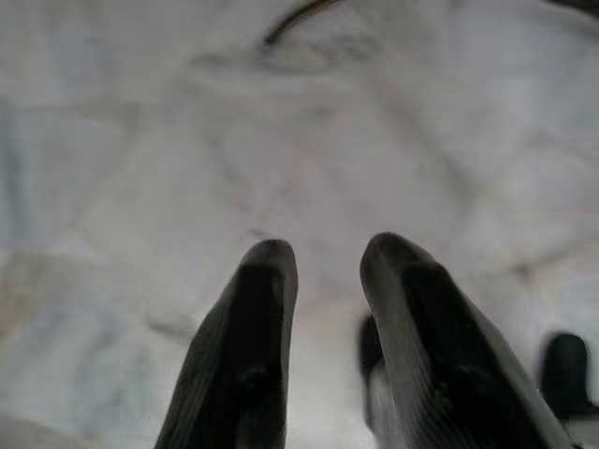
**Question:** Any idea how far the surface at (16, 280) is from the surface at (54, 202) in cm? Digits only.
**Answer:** 18.2

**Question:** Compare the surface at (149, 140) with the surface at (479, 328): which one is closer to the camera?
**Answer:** surface at (479, 328)

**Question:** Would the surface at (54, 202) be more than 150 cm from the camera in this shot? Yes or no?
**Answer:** no

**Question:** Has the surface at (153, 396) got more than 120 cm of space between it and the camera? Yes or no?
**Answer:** no

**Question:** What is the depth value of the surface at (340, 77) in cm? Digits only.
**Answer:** 77.2

